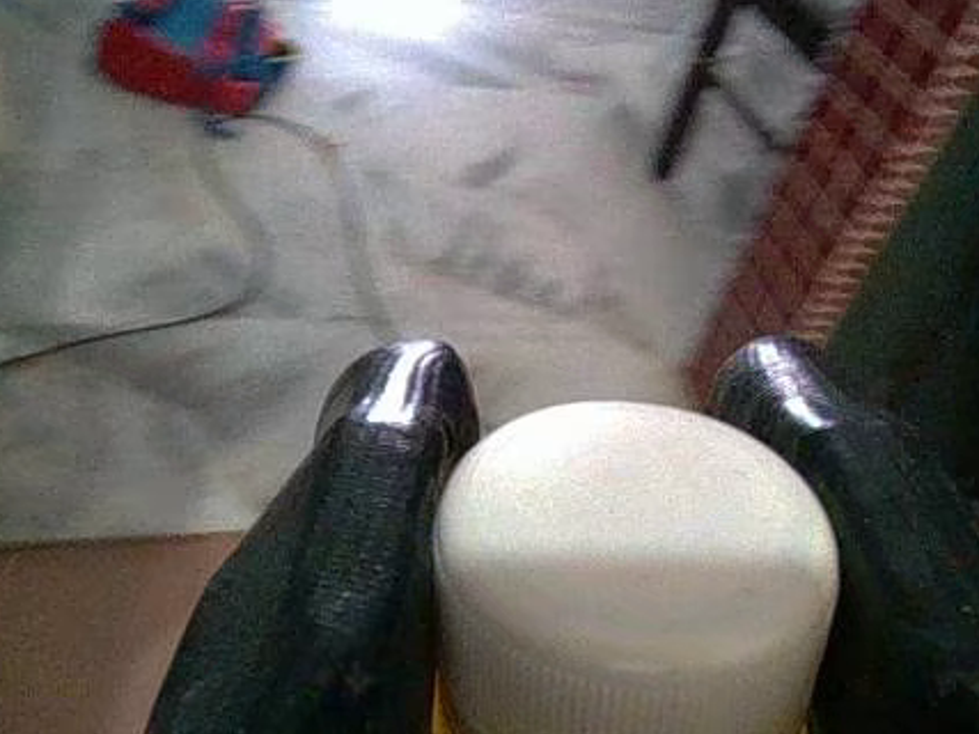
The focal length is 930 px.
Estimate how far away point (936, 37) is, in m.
0.738
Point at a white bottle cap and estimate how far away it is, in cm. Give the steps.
Location: (636, 569)
Opposite edges: (439, 598), (817, 669)
Span in the image = √((817 − 439)² + (669 − 598)²) = 385 px
Actual span ≈ 2.6 cm
Distance from the camera = focal length × actual span ÷ span in the image = 930 × 2.6 ÷ 385 = 6.3 cm
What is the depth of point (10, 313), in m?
1.003
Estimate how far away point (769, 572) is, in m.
0.063
